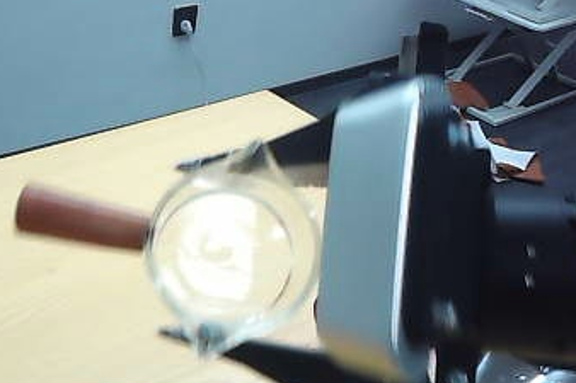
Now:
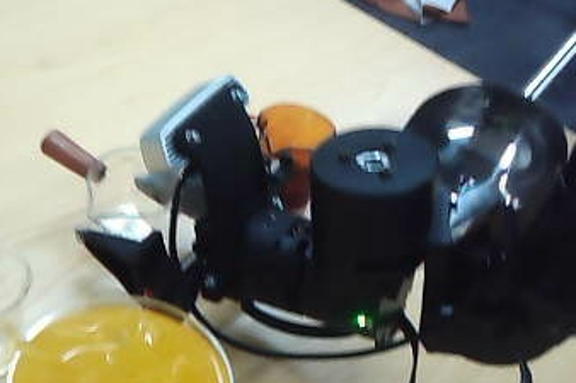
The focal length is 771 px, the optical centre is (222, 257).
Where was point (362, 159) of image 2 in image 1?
moved
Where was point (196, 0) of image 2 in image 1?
hidden
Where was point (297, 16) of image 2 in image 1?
hidden
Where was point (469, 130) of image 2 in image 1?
hidden
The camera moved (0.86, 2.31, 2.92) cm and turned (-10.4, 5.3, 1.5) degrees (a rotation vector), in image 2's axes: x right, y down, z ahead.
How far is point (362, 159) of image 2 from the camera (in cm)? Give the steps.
Match in image 1: it moved, so can't triangulate
Depth by eye ≈ 37.6 cm
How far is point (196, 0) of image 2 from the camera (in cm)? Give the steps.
Match in image 1: hidden, so can't triangulate
Depth by eye ≈ 79.6 cm
